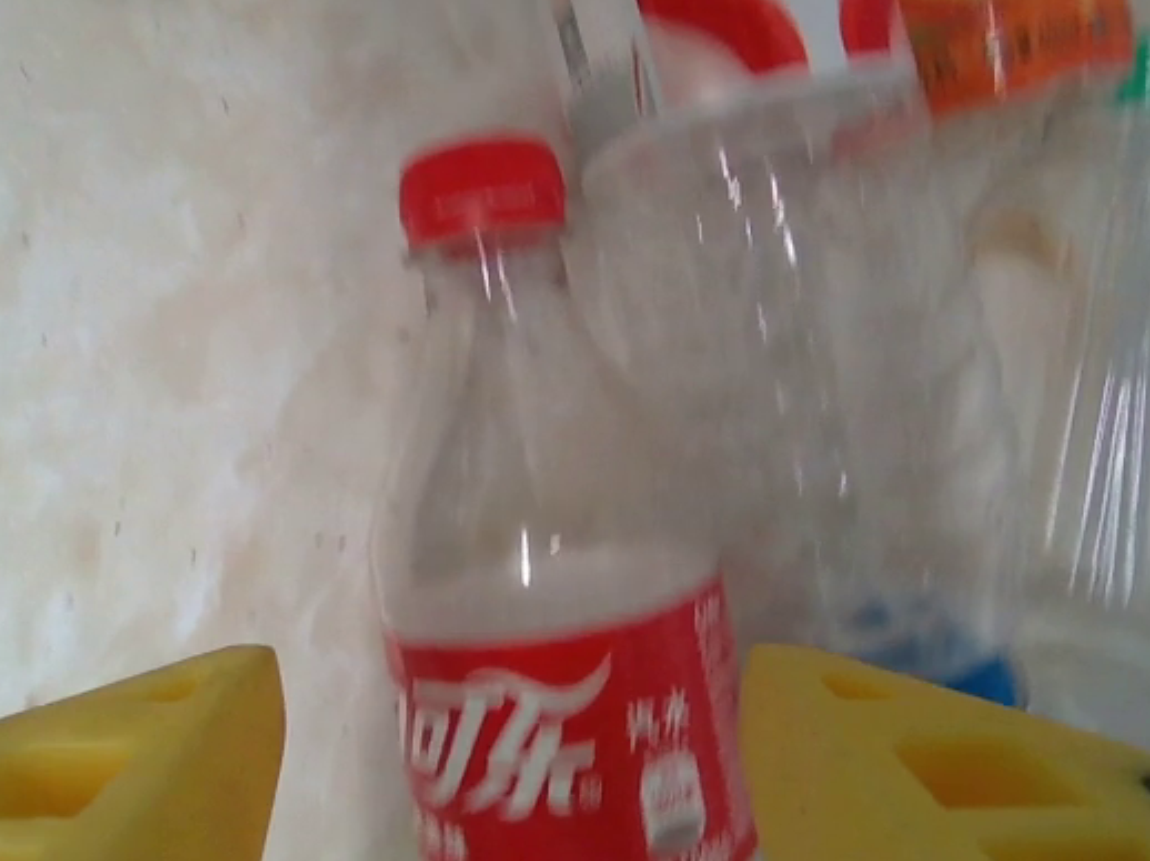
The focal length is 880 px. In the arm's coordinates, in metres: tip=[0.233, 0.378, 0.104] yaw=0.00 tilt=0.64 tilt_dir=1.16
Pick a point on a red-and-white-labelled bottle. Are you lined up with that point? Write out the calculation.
Red-and-white-labelled bottle: pixel (562, 660)
Going straight down, the gripper lands at: (428, 622)
Error right in the image ≈ 0.017 m
Error up in the image ≈ -0.004 m
Image right, in the arm's axes = (cos(yaw), sin(yaw)) = (cos(0.00), sin(0.00)) = (1.000, 0.000)
Image up, in the arm's axes = (-sin(yaw), cos(yaw)) = (0.000, 1.000)
Move = error right · image right + error up · image up = 0.017 · (1.000, 0.000) + (-0.004) · (0.000, 1.000) = (0.017, -0.004) m
Target = tip + move = (0.233, 0.378) + (0.017, -0.004) = (0.250, 0.374) m
Distance to move = √(0.017² + (-0.004)²) = 0.017 m
Lined up (within 0.02 m)? 0.017 < 0.02, so yes
